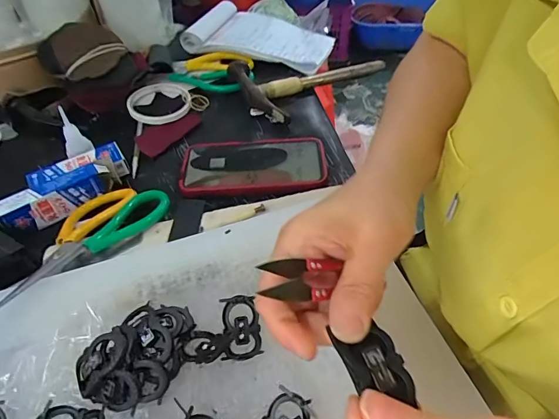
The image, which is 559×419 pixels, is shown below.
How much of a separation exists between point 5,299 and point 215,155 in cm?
25.6

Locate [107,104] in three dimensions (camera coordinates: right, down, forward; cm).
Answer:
(-24.0, -14.7, 55.7)

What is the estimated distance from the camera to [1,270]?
353 millimetres

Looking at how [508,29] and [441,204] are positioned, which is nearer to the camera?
[508,29]

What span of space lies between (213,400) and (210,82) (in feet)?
1.565

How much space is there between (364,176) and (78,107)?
1.480 feet

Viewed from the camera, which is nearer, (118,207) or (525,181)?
(525,181)

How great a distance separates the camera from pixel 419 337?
0.312m

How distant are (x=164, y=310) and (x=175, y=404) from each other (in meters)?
0.065

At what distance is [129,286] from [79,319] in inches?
1.68

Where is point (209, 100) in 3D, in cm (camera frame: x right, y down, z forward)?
(-10.2, -16.1, 58.4)

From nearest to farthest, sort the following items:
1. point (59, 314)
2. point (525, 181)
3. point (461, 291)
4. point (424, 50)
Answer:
point (525, 181), point (461, 291), point (59, 314), point (424, 50)

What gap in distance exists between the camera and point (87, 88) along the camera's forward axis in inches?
21.23

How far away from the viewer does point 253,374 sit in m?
0.274

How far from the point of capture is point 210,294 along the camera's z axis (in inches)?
12.42

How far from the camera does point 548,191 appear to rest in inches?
8.29

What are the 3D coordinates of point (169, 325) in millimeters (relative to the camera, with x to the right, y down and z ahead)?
(-79, 84, 287)

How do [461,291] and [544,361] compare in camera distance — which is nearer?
[544,361]

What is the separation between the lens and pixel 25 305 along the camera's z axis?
30.6cm

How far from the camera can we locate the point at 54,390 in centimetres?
27.0

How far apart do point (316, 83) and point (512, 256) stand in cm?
44.6

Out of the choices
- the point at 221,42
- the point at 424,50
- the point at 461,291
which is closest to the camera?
the point at 461,291

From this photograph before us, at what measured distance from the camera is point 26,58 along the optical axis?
558mm
